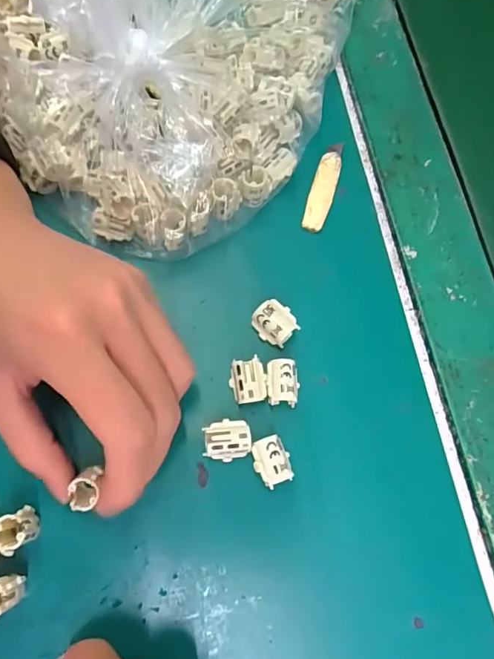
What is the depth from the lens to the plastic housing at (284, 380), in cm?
23.9
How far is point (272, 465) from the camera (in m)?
0.220
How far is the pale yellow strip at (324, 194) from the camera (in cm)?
27.4
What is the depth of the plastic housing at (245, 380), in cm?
23.7
